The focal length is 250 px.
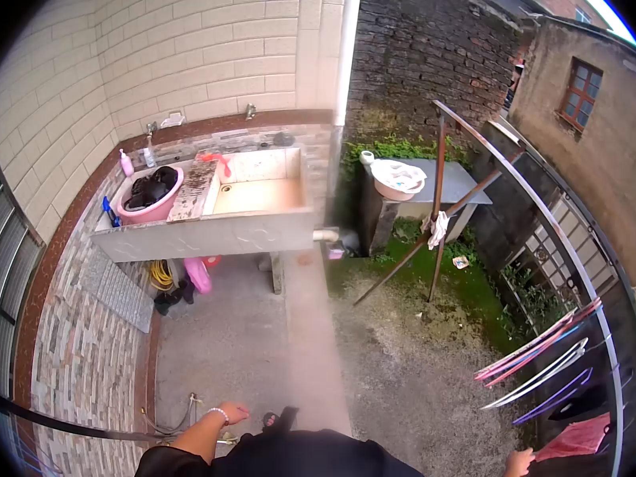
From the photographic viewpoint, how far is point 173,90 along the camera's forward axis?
95.8 centimetres

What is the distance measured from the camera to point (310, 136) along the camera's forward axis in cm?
129.5

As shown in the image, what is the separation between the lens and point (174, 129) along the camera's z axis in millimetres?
1099

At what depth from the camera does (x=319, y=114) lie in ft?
3.92

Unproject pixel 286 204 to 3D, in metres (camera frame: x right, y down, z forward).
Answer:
(-0.199, -0.216, 1.558)

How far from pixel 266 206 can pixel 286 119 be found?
552mm

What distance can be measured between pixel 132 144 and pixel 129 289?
85.5 centimetres

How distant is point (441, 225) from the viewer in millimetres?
1050

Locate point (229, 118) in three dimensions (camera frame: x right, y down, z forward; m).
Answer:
(-0.480, -0.652, 1.155)

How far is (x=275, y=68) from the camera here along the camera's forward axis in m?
0.98

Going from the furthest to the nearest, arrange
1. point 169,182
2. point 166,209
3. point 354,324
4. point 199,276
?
1. point 354,324
2. point 199,276
3. point 169,182
4. point 166,209

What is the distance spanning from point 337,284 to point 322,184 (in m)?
0.70

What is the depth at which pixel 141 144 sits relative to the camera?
3.706ft

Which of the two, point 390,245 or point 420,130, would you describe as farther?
point 390,245

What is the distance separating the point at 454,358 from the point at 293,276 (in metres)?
1.36

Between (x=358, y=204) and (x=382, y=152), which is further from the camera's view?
(x=358, y=204)

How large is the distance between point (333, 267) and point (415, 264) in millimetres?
761

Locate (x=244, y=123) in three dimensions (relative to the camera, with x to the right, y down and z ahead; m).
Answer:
(-0.407, -0.634, 1.202)

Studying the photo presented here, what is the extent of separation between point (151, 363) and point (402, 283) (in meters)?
1.84

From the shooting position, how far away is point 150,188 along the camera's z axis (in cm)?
101.2

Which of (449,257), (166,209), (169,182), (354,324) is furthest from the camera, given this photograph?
(449,257)

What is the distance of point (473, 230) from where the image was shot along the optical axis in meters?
2.03

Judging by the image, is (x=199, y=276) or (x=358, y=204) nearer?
(x=199, y=276)
